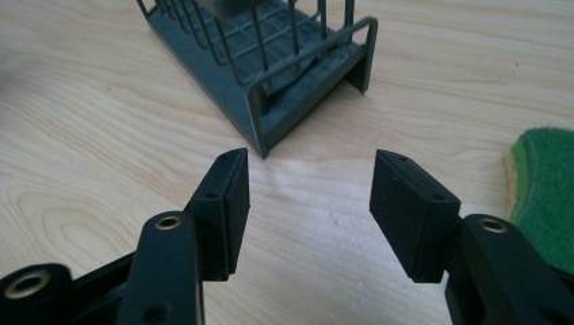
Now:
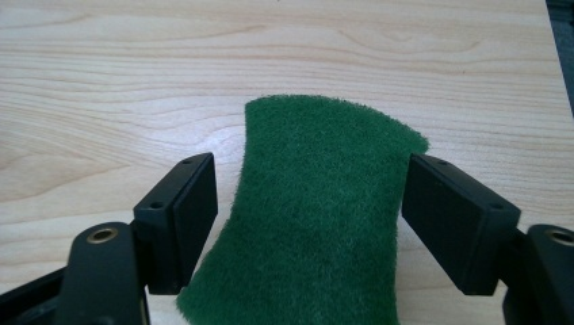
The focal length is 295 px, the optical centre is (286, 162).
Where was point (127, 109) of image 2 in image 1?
[388, 118]
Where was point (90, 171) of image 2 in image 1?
[359, 155]
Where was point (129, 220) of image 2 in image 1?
hidden
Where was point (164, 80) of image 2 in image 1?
[418, 105]
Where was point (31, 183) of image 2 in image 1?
[313, 153]
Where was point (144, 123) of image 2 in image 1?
[403, 131]
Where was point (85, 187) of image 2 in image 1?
[356, 165]
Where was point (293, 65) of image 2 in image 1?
[537, 115]
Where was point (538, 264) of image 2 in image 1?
on the gripper
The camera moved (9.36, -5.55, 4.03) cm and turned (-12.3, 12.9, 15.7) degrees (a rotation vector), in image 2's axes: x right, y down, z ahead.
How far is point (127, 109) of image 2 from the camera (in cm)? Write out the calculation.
Same point in image 1: (388, 118)
Lens distortion: small
Corrected for the turn = (388, 118) rotated by (12.3, -12.9, -15.7) degrees = (298, 36)
Parallax in x = 298 - 127 = 171 px
Pixels from centre = 298 - 286 = 12 px
Depth = (focal length · move right - pixels from centre · move ahead) / parallax = (295 · 9.36 - 12 · 4.03) / 171 = (2761.2 - 48.36) / 171 = 2712.84 / 171 = 15.9 cm
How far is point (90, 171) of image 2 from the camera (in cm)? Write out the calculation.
Same point in image 1: (359, 155)
Lens distortion: small
Corrected for the turn = (359, 155) rotated by (12.3, -12.9, -15.7) degrees = (280, 81)
Parallax in x = 280 - 90 = 190 px
Pixels from centre = 280 - 286 = -6 px
Depth = (focal length · move right - pixels from centre · move ahead) / parallax = (295 · 9.36 - (-6) · 4.03) / 190 = (2761.2 - (-24.18)) / 190 = 2785.38 / 190 = 14.7 cm
